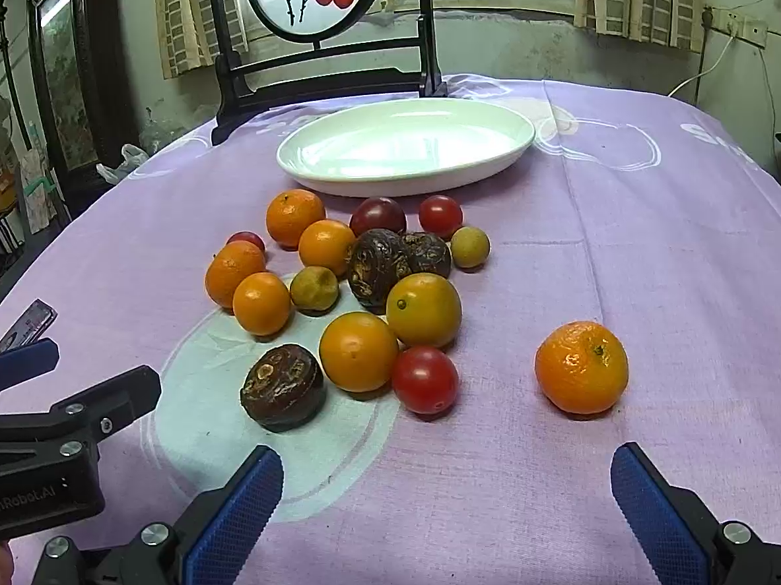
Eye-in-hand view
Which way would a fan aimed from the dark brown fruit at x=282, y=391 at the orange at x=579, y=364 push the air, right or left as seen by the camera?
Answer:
Right
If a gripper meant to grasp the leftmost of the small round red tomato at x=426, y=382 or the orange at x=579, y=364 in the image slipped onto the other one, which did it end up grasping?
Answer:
The orange
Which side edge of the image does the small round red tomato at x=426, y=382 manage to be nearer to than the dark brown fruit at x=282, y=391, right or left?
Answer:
Right
